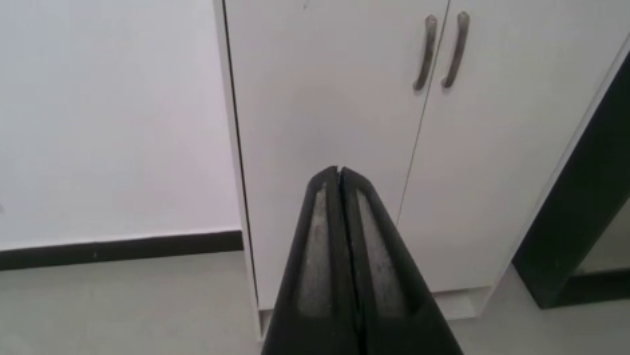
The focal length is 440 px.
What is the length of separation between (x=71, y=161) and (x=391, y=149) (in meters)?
0.654

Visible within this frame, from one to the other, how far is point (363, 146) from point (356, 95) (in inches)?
3.23

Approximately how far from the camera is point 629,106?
754mm

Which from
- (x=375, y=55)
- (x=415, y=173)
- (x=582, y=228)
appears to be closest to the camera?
(x=375, y=55)

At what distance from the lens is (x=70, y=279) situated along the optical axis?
3.379ft

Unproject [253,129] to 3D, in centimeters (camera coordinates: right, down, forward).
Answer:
(-7.6, -5.9, 54.3)

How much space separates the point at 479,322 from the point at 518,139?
534 millimetres

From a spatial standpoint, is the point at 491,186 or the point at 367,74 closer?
the point at 367,74

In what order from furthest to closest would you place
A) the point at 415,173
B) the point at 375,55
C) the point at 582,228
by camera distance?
the point at 582,228, the point at 415,173, the point at 375,55

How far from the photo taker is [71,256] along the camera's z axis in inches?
40.96

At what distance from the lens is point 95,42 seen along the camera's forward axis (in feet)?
2.416

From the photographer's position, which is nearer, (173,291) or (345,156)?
(345,156)

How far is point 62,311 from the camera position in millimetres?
974

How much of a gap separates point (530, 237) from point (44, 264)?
45.89 inches

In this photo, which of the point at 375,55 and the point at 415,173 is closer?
the point at 375,55

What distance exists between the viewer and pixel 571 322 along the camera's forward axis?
1011mm

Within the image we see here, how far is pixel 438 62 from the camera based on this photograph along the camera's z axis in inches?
21.10

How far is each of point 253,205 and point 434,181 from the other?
27.4 centimetres

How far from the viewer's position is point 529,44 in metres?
0.543

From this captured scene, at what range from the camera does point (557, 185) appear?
36.53 inches

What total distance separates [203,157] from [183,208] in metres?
0.159

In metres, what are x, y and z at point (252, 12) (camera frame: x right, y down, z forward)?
(-0.064, -0.165, 0.449)

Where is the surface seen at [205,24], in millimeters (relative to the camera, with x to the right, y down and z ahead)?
(-182, -252, 735)
